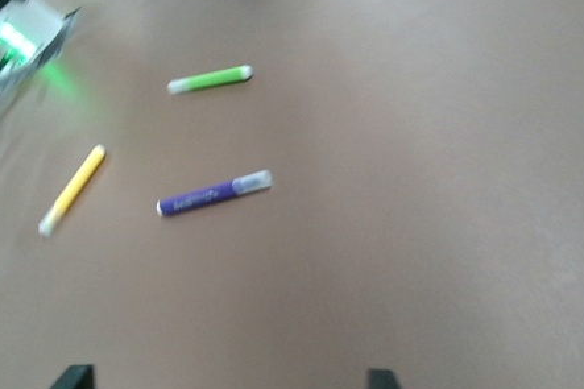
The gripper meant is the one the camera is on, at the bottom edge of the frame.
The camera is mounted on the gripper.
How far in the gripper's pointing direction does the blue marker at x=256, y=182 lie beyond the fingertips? around 325 mm
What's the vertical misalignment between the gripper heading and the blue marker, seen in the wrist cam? up: 37 mm
